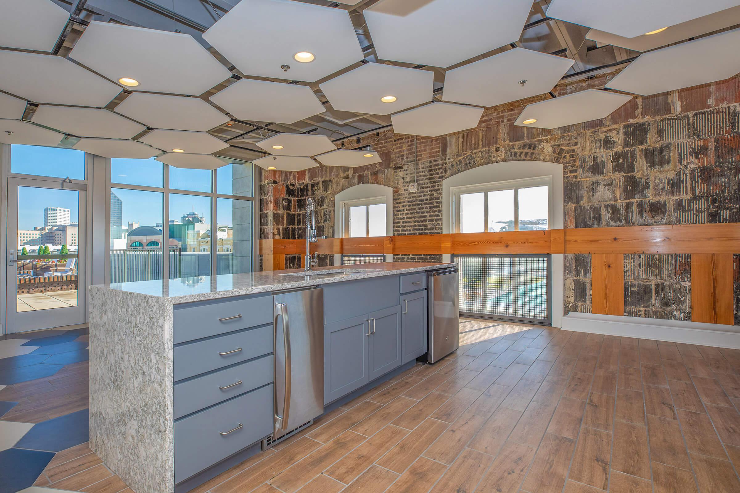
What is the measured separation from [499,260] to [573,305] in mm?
1105

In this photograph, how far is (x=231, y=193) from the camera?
24.1 feet

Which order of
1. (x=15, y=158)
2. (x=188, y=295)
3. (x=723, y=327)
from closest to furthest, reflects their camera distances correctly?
(x=188, y=295) < (x=723, y=327) < (x=15, y=158)

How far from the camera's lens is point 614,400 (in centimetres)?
246

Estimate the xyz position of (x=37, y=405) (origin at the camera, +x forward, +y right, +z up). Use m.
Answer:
(2.47, -2.30, -1.11)

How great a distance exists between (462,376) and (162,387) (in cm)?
226

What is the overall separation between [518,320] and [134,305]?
4.77 meters

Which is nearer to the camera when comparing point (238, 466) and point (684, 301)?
point (238, 466)

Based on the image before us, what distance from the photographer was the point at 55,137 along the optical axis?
15.3ft

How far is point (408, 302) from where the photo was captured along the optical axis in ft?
9.71

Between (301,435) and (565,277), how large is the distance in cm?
405

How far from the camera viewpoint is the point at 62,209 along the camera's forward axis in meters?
5.30

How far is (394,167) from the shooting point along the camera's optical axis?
6.36 meters

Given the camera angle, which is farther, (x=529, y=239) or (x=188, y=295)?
(x=529, y=239)

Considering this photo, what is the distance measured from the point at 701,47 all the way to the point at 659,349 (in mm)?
2765

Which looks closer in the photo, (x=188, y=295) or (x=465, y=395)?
(x=188, y=295)

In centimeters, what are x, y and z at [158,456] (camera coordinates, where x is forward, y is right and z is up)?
(147, -87, -86)

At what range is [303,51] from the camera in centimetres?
277

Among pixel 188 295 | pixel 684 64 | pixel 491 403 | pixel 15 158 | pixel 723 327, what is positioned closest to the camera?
pixel 188 295

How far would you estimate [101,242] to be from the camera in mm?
5613

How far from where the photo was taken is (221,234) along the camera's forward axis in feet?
23.6

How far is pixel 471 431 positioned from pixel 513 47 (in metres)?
3.05

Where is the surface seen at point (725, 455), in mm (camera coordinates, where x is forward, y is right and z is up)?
(1800, 1794, -1053)
